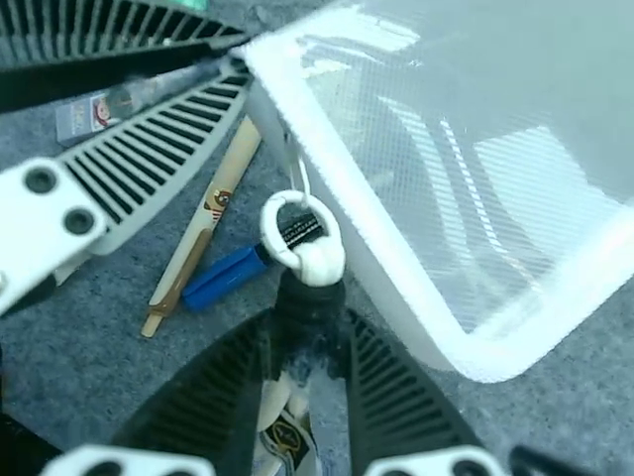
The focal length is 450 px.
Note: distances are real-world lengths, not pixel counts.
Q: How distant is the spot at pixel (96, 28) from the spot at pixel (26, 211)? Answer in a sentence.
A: Measured point to point, the spot at pixel (26, 211) and the spot at pixel (96, 28) are 4.8 cm apart.
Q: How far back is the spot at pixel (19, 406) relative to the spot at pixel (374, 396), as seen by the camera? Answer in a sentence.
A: Seen from the camera, the spot at pixel (19, 406) lies further off than the spot at pixel (374, 396) by about 12.0 cm.
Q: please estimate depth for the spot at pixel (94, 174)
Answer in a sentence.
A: From the viewpoint of this photo, the spot at pixel (94, 174) is 9.8 cm away.
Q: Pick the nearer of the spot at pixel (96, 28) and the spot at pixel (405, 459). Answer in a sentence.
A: Of the two, the spot at pixel (96, 28) and the spot at pixel (405, 459), the one nearest the camera is the spot at pixel (405, 459).
